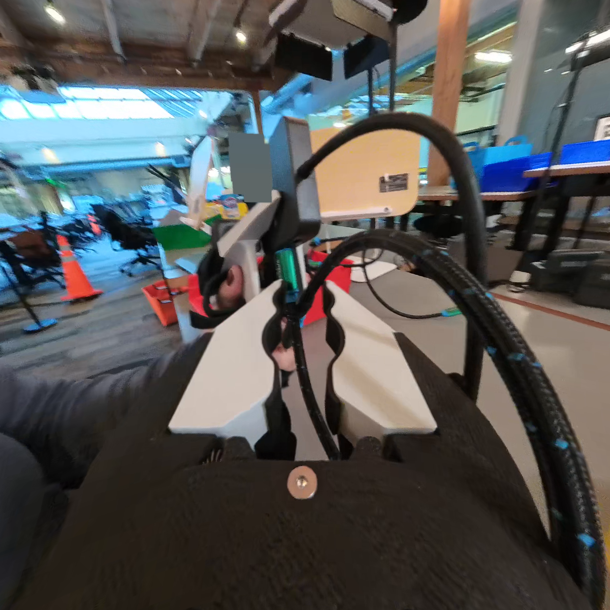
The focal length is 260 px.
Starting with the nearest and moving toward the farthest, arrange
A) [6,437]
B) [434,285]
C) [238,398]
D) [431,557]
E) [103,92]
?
1. [431,557]
2. [238,398]
3. [6,437]
4. [434,285]
5. [103,92]

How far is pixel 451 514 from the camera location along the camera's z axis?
0.046m

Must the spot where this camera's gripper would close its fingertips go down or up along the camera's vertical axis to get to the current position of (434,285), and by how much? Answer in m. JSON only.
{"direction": "up", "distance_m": 0.034}

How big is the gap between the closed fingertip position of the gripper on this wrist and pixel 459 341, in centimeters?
36.7

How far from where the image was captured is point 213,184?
4.338m

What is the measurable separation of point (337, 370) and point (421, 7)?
2630mm

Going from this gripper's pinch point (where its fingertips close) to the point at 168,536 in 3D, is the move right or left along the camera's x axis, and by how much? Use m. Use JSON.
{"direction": "left", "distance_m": 0.023}

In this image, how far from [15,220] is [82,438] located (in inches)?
230.53

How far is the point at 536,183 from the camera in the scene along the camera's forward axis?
1.517 meters

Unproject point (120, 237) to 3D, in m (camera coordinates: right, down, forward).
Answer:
(-2.663, -0.979, 3.695)

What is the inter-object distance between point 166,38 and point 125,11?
829 millimetres

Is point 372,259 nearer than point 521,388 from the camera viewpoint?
No

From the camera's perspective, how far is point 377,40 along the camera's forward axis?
2.429ft

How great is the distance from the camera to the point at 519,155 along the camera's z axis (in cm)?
181.8

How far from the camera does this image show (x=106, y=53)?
13.655 feet

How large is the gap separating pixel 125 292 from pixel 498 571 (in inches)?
147.67

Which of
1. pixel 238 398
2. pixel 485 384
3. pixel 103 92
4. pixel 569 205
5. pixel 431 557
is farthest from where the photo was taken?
pixel 103 92

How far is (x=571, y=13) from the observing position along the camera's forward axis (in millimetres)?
2562

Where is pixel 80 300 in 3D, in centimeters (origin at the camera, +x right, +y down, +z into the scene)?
(-268.4, -5.5, 306.0)

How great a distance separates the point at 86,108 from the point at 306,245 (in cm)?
677.2

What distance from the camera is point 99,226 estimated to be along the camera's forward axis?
15.068ft

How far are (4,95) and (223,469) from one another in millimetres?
7075

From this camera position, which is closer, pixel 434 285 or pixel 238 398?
pixel 238 398

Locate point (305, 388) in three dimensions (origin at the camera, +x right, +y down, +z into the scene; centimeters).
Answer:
(0.0, 5.2, 16.0)

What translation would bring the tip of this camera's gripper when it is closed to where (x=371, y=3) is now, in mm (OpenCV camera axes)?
(167, -738, 485)

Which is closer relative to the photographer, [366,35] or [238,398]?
[238,398]

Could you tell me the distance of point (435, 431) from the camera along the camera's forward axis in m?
0.063
